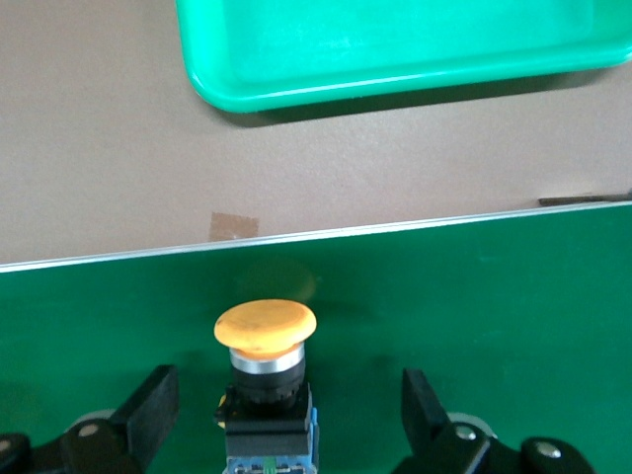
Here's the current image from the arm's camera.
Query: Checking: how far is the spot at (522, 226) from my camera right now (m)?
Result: Close to 0.163 m.
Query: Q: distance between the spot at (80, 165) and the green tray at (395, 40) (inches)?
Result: Somewhere around 8.0 in.
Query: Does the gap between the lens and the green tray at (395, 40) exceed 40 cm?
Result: no
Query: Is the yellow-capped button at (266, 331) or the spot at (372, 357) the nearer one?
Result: The yellow-capped button at (266, 331) is closer to the camera.
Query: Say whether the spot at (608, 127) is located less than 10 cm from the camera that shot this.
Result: no
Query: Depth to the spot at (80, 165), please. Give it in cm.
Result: Maybe 23.3 cm.
